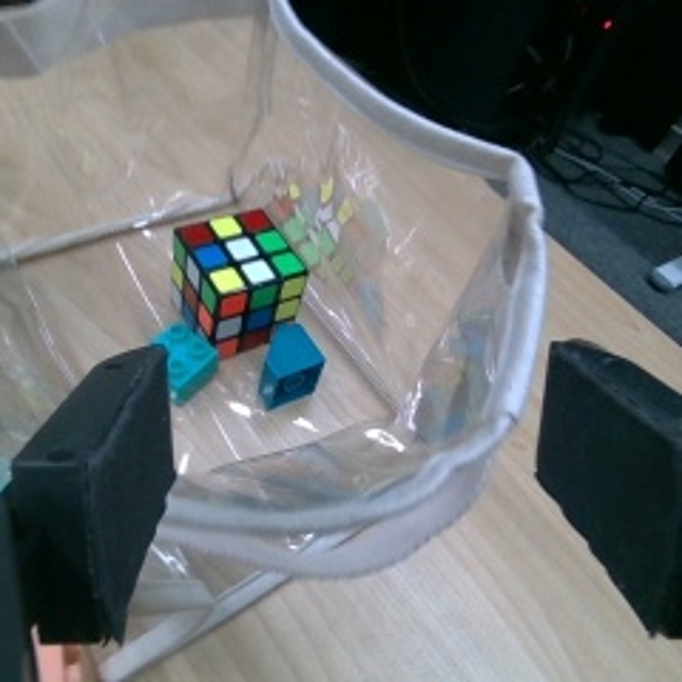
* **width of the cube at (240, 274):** 7.5 cm
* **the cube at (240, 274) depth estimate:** 32.3 cm
